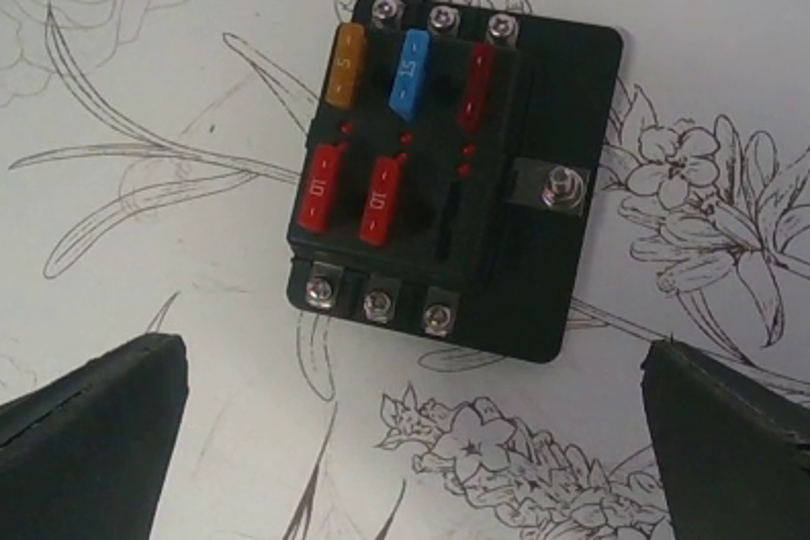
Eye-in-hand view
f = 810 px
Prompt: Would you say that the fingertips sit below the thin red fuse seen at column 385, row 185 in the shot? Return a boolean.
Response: True

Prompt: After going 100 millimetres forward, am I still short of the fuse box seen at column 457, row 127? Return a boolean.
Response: False

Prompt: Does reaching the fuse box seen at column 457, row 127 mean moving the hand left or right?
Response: Right

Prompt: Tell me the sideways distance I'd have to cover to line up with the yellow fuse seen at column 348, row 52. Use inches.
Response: Left by 0.5 inches

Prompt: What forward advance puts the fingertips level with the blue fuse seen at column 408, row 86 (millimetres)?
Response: 64 millimetres

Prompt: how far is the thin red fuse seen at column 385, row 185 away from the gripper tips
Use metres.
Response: 0.046 metres

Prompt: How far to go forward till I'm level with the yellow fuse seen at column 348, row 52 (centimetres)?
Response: 7.3 centimetres

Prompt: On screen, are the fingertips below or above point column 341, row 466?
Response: Above

